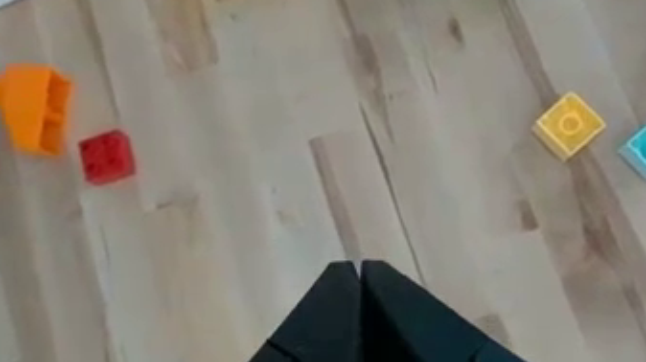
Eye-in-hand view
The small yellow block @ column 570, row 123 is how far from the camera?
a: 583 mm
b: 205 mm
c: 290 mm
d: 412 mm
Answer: d
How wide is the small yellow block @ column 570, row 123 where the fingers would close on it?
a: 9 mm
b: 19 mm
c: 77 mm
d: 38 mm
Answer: d
